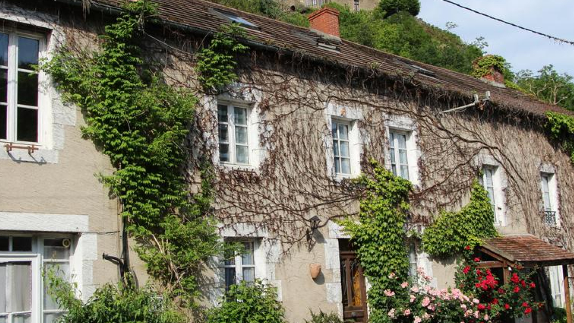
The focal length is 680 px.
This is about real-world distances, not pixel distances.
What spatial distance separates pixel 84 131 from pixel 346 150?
5412 millimetres

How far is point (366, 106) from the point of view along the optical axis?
43.0 ft

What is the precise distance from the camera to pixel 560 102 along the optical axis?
37539 millimetres

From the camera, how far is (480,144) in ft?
50.8

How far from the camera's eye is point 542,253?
14.2 meters

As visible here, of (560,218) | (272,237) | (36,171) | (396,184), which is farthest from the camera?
(560,218)

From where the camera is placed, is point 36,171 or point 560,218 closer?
point 36,171

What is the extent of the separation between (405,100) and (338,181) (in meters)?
2.78

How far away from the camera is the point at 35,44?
30.1 feet

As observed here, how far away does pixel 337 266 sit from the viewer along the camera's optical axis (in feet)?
38.5

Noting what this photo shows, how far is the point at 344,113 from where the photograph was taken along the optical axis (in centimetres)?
1271

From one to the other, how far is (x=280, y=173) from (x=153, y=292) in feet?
10.4

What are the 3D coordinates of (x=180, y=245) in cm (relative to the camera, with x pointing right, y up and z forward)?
(-150, -118, 956)

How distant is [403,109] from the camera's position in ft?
45.3

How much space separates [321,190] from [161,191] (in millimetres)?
3321

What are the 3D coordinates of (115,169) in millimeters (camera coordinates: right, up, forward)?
(-2350, -104, 9313)

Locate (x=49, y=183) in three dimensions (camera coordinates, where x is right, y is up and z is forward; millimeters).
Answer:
(-3021, -281, 8615)

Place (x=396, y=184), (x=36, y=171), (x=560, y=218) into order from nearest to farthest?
(x=36, y=171) → (x=396, y=184) → (x=560, y=218)

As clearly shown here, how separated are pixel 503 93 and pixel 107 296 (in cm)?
1366

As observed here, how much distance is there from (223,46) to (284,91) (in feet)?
4.80

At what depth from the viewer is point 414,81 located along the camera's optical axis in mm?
13998

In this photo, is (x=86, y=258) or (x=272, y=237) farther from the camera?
(x=272, y=237)

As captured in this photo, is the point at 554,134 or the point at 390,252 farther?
the point at 554,134
